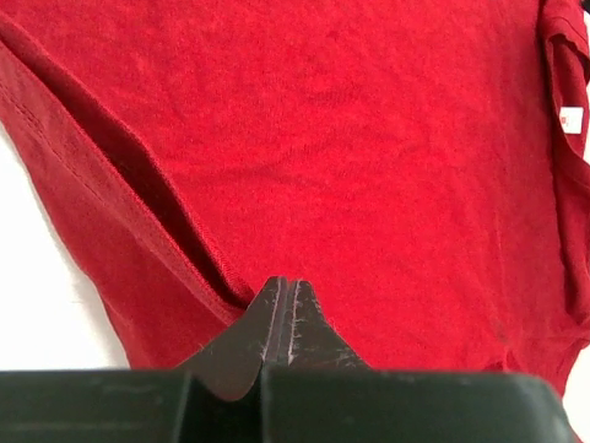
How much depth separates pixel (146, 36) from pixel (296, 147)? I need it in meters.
From the viewpoint, pixel (296, 147) is farther than pixel (146, 36) by approximately 0.05 metres.
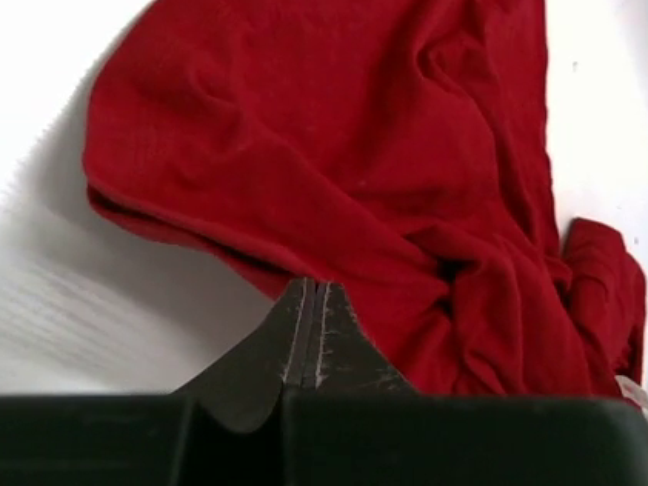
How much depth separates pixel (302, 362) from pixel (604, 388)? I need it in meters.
From the viewpoint, pixel (604, 388) is farther than pixel (302, 362) by approximately 0.32 metres.
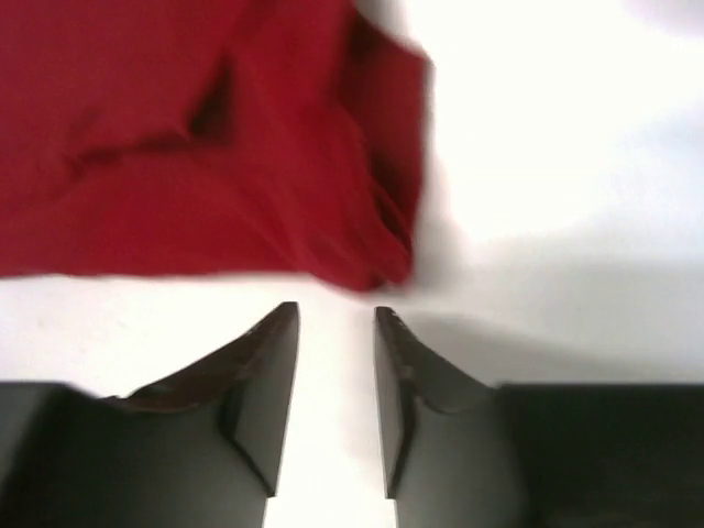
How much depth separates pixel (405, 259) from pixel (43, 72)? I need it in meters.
From the viewpoint, pixel (43, 72) is farther than pixel (405, 259) by approximately 0.14 metres.
